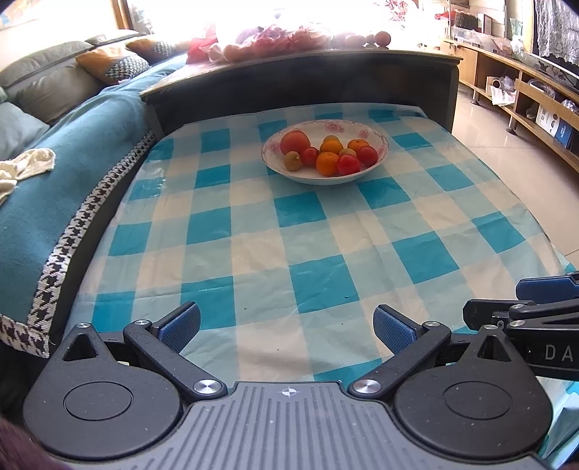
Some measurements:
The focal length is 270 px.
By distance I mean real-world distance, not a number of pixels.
distance between the spot at 87,336 and the spot at 328,85 = 51.6 cm
closest between the spot at 235,294 and the spot at 87,336 = the spot at 87,336
the spot at 328,85 depth from viewpoint = 44.0 cm
true distance the spot at 387,78 to the spot at 235,294 = 48.1 cm
camera depth of the spot at 371,220 = 29.8 cm
the spot at 364,253 depth value = 26.6 cm
the spot at 198,236 to the spot at 364,253 straight line = 19.0 cm
nearer item, the spot at 387,78 vs the spot at 198,236 = the spot at 198,236
